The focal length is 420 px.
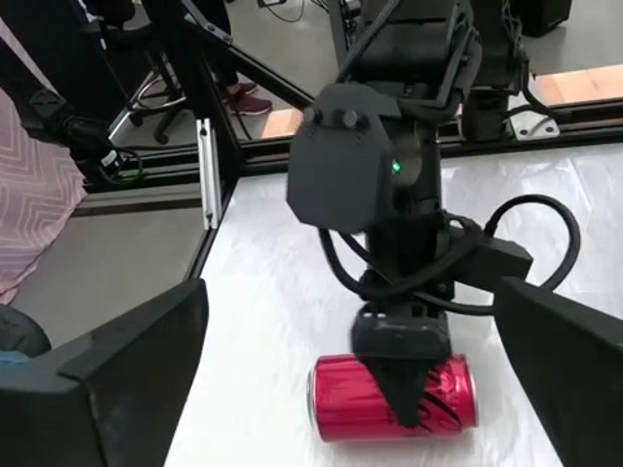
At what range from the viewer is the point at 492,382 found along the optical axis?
1.174ft

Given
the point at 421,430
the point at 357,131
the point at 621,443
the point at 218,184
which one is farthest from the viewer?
the point at 218,184

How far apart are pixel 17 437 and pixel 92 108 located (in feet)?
10.095

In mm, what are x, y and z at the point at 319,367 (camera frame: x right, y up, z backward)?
(7, -107, -337)

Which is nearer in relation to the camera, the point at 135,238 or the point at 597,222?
the point at 597,222

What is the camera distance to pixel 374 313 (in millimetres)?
261

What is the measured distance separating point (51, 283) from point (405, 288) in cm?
208.7

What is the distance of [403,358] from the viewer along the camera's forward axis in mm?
262

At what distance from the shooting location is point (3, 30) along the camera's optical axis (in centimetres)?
210.1

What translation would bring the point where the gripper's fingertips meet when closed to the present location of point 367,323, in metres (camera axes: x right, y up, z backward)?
(0.023, -0.035, -0.142)

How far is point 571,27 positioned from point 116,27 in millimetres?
2505

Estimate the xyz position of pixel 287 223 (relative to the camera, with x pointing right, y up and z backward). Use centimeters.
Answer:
(-3.1, 1.3, -55.6)

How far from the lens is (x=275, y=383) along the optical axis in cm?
40.4

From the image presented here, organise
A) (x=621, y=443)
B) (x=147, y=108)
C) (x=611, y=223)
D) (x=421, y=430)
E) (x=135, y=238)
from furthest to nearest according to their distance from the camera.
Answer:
(x=147, y=108) → (x=135, y=238) → (x=611, y=223) → (x=421, y=430) → (x=621, y=443)

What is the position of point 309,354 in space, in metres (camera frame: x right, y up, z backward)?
(-0.002, -0.119, -0.417)

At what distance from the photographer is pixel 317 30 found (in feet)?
9.300

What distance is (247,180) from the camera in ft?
2.111

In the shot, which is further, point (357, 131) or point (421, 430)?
point (421, 430)

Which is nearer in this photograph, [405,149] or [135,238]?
[405,149]

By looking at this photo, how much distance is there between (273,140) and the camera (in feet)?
2.184

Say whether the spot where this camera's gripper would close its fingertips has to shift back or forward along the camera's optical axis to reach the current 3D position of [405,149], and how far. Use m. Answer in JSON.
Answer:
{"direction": "forward", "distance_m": 0.115}

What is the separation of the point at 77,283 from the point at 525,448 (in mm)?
1969

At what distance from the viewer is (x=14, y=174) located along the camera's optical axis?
202.6 centimetres

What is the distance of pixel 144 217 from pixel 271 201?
5.588 feet

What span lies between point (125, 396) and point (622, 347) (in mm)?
82

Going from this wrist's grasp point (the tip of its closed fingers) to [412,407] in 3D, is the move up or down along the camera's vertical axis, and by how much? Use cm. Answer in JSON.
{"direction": "down", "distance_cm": 9.7}

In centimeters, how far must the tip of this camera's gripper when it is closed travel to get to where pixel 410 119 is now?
15.6
